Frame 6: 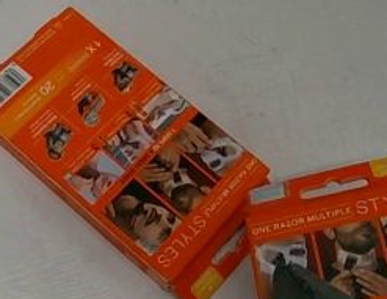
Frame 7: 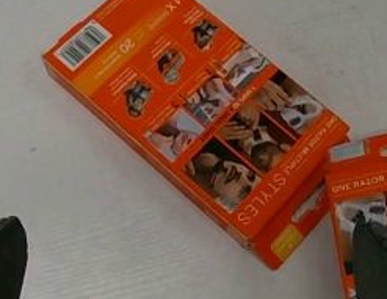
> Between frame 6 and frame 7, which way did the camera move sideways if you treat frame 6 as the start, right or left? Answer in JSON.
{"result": "left"}
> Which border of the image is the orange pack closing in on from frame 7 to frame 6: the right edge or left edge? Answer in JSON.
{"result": "left edge"}
